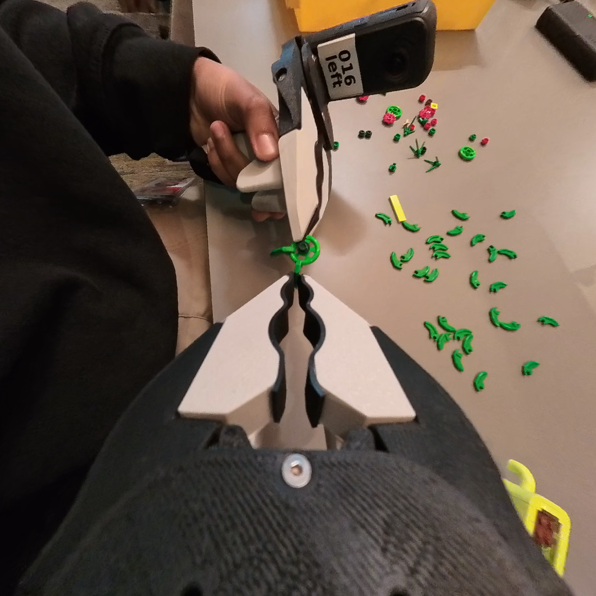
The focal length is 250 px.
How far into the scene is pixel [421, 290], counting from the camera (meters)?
~0.245 m
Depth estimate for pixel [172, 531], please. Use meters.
~0.042 m
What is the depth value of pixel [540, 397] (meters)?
~0.222 m
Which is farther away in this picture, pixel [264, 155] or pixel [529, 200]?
pixel [529, 200]
